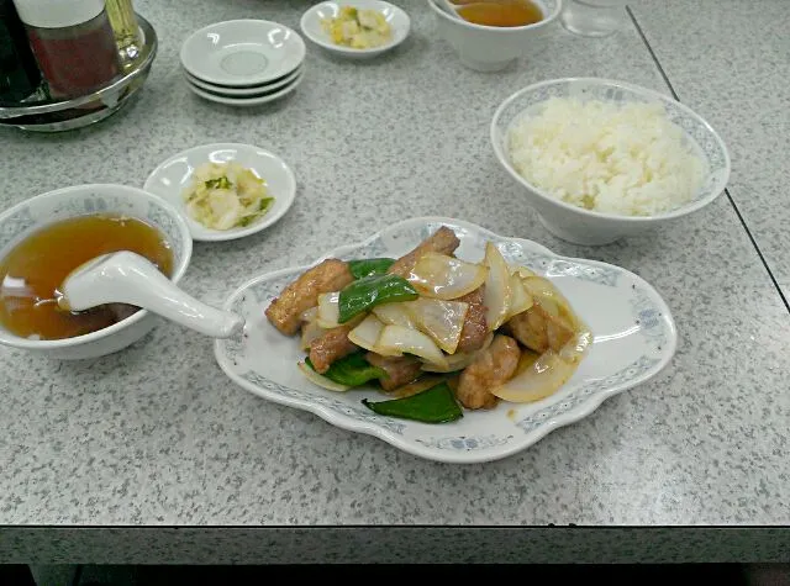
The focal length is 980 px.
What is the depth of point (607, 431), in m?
0.542
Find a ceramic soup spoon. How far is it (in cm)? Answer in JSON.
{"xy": [142, 294], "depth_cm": 51.4}
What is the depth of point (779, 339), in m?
0.596
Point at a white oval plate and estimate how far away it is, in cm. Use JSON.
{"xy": [478, 433], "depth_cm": 50.6}
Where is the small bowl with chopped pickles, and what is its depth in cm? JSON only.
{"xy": [225, 189], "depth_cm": 64.5}
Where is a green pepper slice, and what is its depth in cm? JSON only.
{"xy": [421, 406], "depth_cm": 51.4}
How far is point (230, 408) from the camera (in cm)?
54.5
